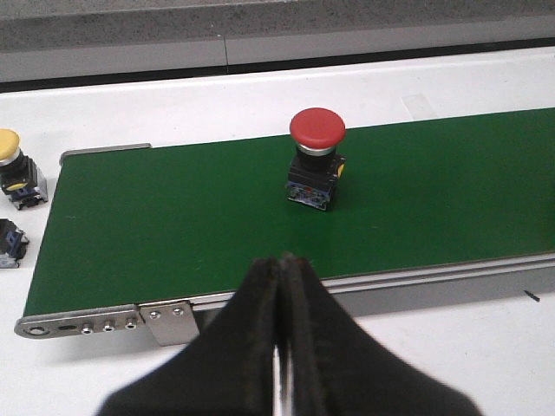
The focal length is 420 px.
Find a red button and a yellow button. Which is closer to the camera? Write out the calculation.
Red button: pixel (316, 127), depth ≈ 28.5 cm
Yellow button: pixel (9, 138), depth ≈ 37.9 cm
Depths: 28.5 < 37.9
Closer to the camera: red button
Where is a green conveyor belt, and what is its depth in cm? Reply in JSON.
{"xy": [165, 223], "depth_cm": 32.9}
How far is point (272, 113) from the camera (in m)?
0.512
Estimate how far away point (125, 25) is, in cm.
48.8
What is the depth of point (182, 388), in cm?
5.9
